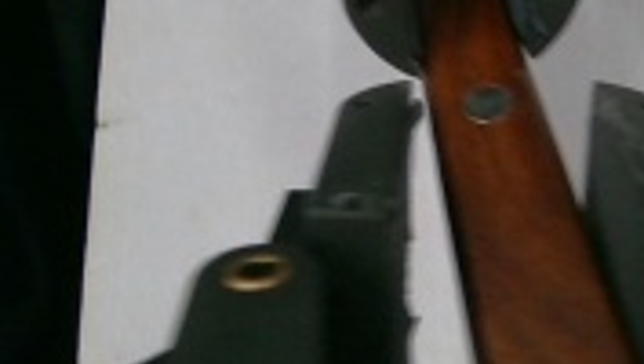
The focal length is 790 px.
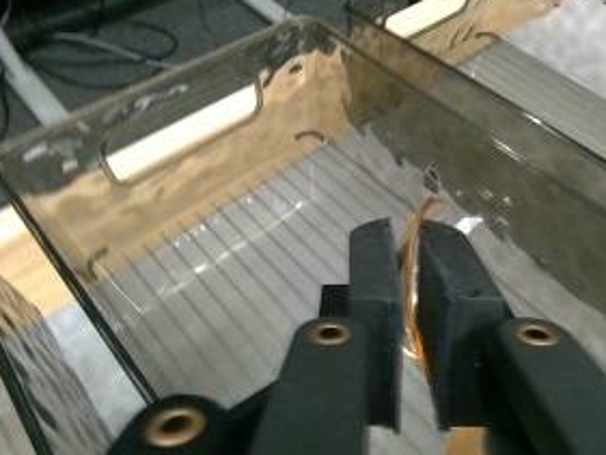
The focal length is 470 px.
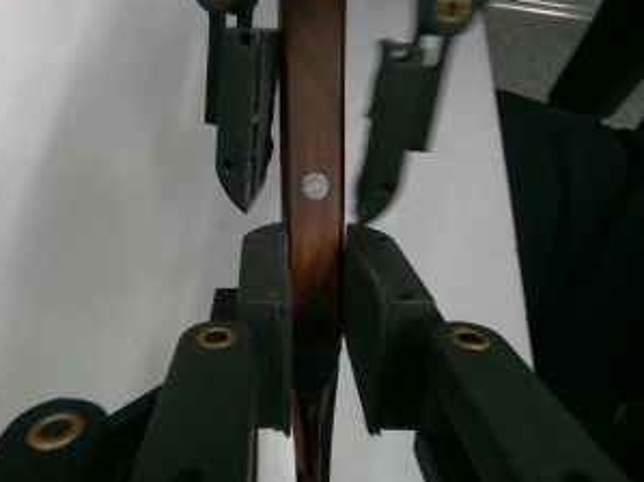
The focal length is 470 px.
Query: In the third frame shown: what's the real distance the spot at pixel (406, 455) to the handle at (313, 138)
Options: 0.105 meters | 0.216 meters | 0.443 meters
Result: 0.105 meters
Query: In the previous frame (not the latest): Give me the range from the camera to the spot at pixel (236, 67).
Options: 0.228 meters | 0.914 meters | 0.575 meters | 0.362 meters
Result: 0.228 meters
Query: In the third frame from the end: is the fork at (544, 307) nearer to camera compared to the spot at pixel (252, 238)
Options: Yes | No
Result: Yes
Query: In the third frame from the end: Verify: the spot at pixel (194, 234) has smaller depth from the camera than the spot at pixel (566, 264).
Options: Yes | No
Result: No
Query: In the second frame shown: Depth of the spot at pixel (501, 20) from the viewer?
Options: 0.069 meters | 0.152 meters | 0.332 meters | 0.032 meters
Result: 0.332 meters
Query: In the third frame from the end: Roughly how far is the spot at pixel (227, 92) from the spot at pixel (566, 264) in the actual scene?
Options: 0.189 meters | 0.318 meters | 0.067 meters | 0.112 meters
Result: 0.112 meters
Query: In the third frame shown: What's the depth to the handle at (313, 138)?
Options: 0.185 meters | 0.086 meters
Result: 0.086 meters
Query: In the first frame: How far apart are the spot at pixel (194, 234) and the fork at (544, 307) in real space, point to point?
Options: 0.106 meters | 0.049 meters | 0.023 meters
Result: 0.106 meters
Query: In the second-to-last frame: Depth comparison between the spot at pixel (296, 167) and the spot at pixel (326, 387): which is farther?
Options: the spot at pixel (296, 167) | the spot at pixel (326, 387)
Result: the spot at pixel (296, 167)
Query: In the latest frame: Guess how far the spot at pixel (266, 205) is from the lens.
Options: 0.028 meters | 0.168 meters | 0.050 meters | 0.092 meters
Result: 0.168 meters
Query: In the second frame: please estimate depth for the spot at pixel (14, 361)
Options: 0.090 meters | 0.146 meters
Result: 0.146 meters
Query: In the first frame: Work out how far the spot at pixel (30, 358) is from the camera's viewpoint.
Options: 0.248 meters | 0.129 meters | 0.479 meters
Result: 0.248 meters
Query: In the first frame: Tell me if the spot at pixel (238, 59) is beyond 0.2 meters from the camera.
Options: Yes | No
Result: No
